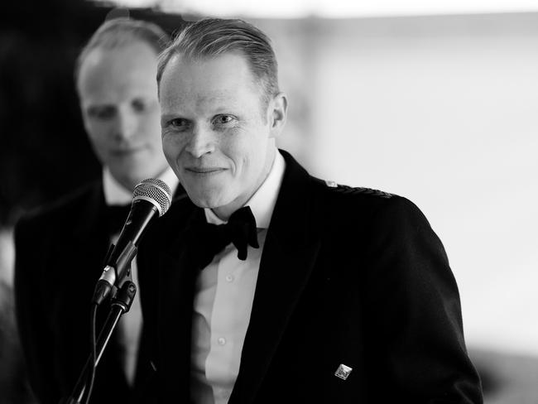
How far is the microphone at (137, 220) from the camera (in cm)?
320.9
